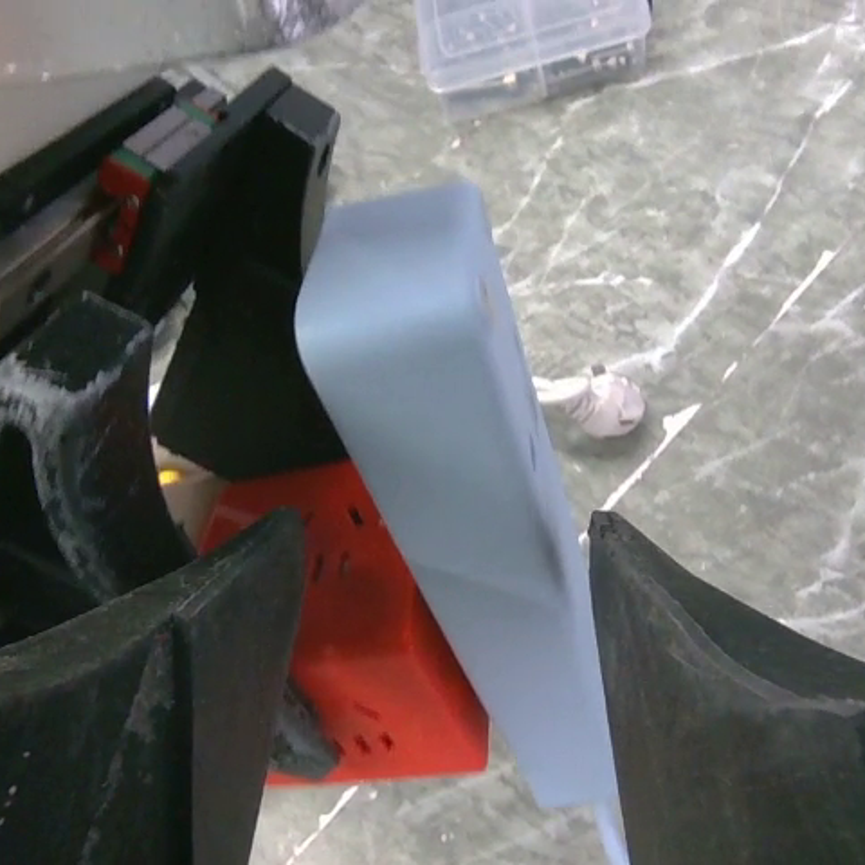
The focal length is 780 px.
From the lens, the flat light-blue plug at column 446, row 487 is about 126 mm away.
